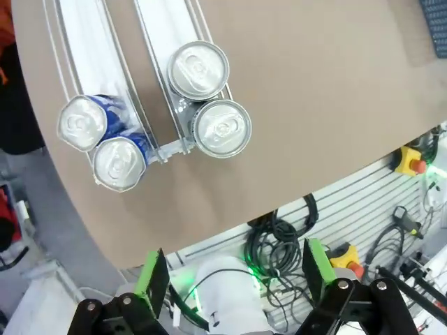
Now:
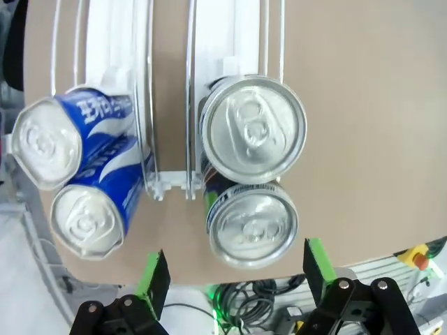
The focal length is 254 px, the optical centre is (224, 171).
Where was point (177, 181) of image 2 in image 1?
[175, 148]
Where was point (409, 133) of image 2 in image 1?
[340, 54]
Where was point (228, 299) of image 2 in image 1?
[257, 254]
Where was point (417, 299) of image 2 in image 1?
[437, 208]
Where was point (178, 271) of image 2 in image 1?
[201, 226]
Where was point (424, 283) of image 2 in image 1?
[433, 188]
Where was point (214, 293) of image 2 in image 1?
[243, 253]
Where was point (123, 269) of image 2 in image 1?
[157, 242]
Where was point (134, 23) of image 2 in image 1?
[107, 51]
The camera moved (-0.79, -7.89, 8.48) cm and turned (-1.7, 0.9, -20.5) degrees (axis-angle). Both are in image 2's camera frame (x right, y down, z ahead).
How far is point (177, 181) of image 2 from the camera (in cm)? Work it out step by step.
Same point in image 1: (175, 148)
Lens distortion: small
Without the rotation = (175, 148) rotated by (1.7, -0.9, 20.5) degrees = (183, 124)
Shift in y = 124 - 181 = -57 px
Pixels from centre = 124 - 171 = -47 px
Depth = (focal length · move down - pixels from centre · move ahead) / shift = (254 · (-7.89) - (-47) · 8.48) / (-57) = (-2004.06 - (-398.56)) / (-57) = -1605.5 / (-57) = 28.2 cm
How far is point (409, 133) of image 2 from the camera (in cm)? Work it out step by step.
Same point in image 1: (340, 54)
Lens distortion: too large to triangulate
Estimated depth ≈ 29.5 cm
